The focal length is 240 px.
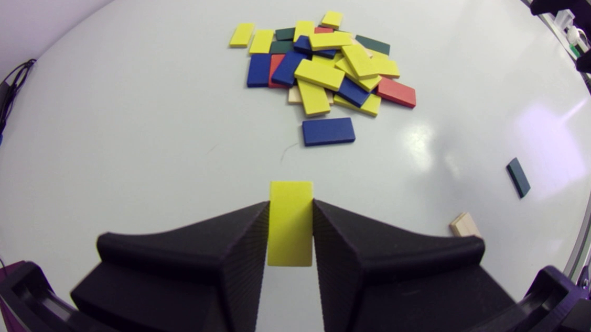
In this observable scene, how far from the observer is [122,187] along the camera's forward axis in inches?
7.14

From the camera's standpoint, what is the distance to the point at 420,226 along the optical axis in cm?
16.8

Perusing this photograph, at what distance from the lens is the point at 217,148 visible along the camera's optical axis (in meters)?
0.194

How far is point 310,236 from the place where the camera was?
0.129 metres

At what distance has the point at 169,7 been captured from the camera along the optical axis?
0.950 ft

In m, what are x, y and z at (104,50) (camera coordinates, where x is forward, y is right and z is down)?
(0.262, -0.316, -0.182)

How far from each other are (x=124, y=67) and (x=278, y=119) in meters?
0.236

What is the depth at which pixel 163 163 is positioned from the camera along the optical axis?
0.190 m

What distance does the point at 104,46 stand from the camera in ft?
0.872

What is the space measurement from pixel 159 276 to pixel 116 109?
0.845 feet

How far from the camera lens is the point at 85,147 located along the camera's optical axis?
19.7 cm

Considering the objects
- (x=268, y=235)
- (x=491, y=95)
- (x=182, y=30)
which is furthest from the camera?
(x=182, y=30)

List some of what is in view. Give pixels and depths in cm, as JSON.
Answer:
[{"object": "yellow brick", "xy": [290, 222], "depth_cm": 13.0}]

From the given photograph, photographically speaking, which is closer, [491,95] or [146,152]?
[146,152]

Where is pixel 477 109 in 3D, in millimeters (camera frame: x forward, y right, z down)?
(207, 208, -58)

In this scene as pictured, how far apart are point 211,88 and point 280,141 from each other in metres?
0.093

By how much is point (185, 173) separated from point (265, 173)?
0.224 ft

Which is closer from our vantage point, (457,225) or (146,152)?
(457,225)
